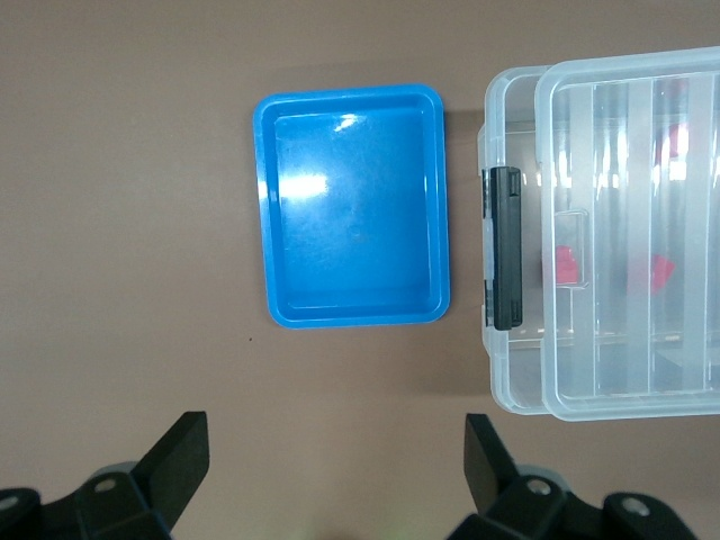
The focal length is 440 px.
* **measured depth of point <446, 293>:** 62.9 cm
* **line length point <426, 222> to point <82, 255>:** 52.6 cm
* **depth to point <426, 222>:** 63.9 cm
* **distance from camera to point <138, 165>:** 64.2 cm
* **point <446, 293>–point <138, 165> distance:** 48.9 cm
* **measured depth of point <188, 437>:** 13.4 cm
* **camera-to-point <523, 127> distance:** 61.2 cm
